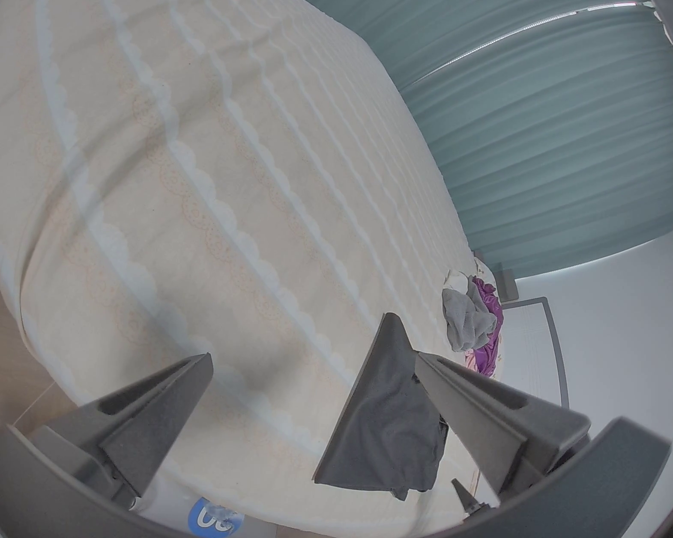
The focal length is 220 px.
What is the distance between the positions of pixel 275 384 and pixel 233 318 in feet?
0.202

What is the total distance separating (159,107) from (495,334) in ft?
3.003

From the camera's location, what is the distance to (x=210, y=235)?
141 mm

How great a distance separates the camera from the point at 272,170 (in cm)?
19.8

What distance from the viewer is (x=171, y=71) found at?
112mm

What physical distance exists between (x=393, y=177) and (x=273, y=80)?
31.0 cm

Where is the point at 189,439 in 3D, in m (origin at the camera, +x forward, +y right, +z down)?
(0.103, -0.089, 0.111)

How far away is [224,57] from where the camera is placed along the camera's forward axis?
0.159 meters

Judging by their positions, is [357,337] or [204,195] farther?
[357,337]

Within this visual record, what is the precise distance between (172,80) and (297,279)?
206mm

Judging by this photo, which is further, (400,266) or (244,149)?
(400,266)

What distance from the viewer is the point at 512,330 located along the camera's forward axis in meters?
1.240

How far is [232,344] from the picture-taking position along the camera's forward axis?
14.0 cm

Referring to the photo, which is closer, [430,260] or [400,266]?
[400,266]

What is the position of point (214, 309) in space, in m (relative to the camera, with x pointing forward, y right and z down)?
(0.135, -0.081, 0.028)

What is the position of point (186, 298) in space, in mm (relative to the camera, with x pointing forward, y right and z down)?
(121, -93, 20)

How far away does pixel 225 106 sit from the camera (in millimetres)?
163

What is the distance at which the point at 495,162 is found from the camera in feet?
3.987

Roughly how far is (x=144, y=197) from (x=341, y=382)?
0.231 m

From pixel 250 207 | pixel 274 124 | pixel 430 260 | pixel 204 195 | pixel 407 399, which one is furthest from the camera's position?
pixel 430 260

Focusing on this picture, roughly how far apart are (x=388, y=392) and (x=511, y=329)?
1509 millimetres

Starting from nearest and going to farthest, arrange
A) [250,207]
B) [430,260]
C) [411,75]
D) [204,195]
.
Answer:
[204,195], [250,207], [430,260], [411,75]

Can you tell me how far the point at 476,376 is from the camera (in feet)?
0.215
